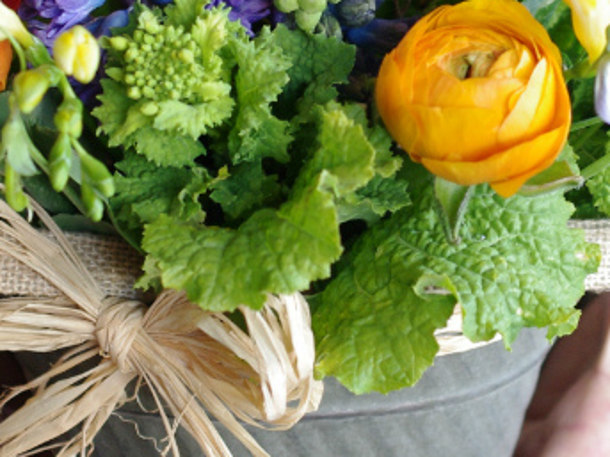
Operator: Range to the green kale leaf at pixel (440, 274)?
Robot: Approx. 608 millimeters
Operator: How far is the green kale leaf at pixel (440, 274) located from the flower arrangement at pixel (294, 59)?
Robot: Approx. 73 millimeters
